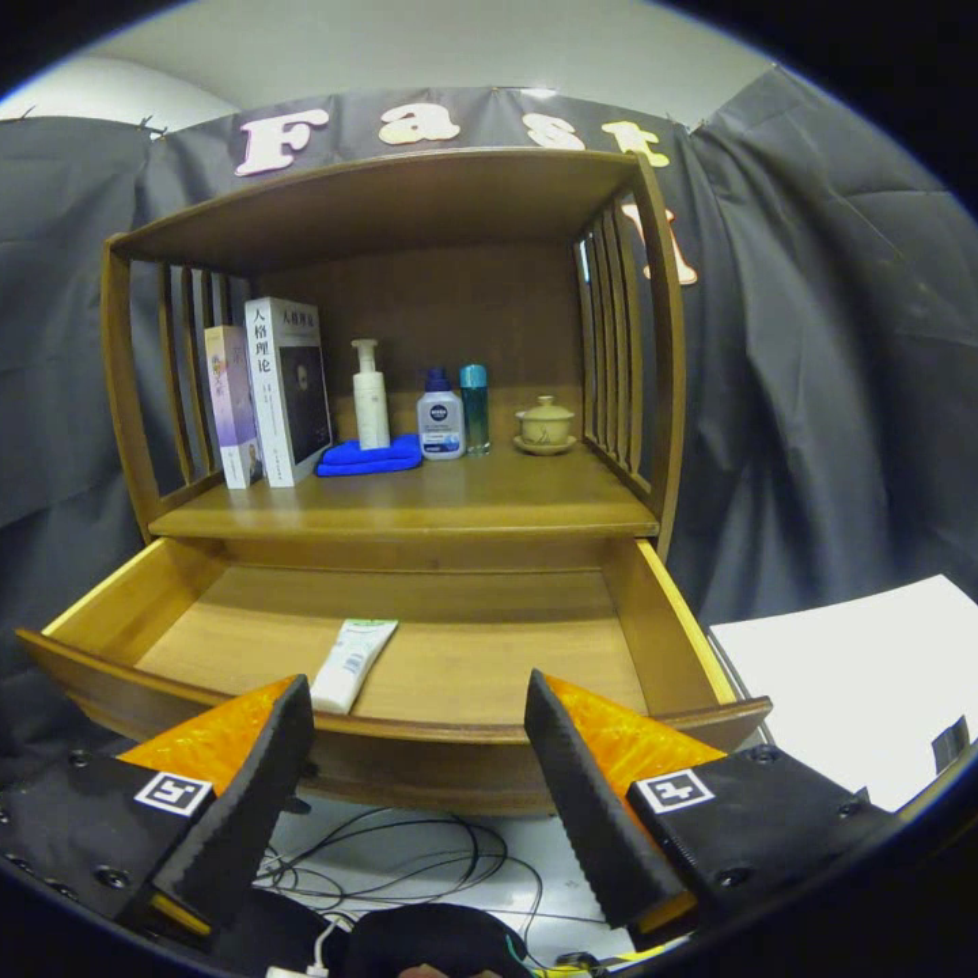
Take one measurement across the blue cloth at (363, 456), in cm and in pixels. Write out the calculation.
Real size ≈ 12.5 cm
Edges: (321, 461), (419, 450)
Size in the image = √((419 − 321)² + (461 − 450)²) = 99 px
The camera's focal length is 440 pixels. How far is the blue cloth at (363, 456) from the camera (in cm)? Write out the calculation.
Depth = focal length × real size / size in the image = 440 × 12.5 / 99 = 55.6 cm
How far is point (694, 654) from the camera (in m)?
0.216
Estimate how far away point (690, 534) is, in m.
0.989
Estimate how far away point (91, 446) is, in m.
0.754
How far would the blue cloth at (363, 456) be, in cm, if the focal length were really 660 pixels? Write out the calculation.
Depth = focal length × real size / size in the image = 660 × 12.5 / 99 = 83.3 cm
